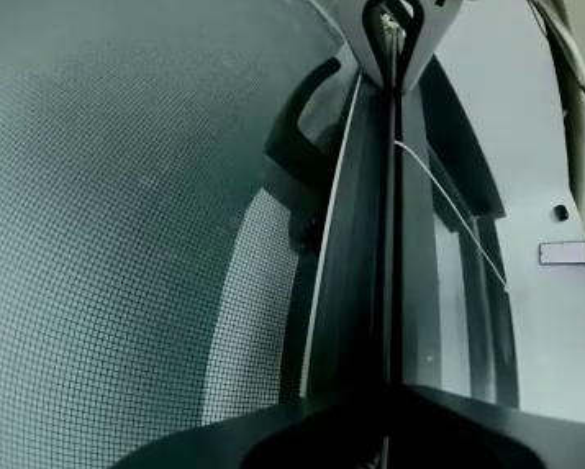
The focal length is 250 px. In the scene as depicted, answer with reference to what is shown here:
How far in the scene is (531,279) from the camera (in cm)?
52.6

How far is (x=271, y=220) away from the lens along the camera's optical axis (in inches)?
7.10

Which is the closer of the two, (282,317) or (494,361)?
(282,317)

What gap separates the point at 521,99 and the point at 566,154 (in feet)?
0.83

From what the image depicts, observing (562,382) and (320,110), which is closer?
(320,110)

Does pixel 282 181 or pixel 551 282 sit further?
pixel 551 282

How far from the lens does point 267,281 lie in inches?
6.53

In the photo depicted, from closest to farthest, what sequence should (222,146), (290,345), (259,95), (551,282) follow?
(290,345) < (222,146) < (259,95) < (551,282)

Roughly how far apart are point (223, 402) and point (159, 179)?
0.437ft

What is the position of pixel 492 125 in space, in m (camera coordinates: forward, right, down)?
(0.485, 0.487, -0.312)

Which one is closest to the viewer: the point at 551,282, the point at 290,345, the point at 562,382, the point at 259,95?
the point at 290,345

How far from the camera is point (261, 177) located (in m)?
0.18

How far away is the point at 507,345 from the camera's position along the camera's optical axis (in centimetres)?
48.4

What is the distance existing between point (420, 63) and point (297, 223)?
0.560ft

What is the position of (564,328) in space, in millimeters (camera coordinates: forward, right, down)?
(379, 741, 252)

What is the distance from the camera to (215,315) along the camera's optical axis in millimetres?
144

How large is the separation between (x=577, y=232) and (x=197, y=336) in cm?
99.9

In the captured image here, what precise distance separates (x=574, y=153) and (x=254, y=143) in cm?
88.1

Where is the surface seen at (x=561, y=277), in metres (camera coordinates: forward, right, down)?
(0.448, 0.795, 0.108)

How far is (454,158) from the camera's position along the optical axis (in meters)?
0.59

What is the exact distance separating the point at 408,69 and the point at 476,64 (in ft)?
1.40

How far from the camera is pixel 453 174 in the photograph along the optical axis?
640 millimetres

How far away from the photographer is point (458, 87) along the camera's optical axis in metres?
0.46
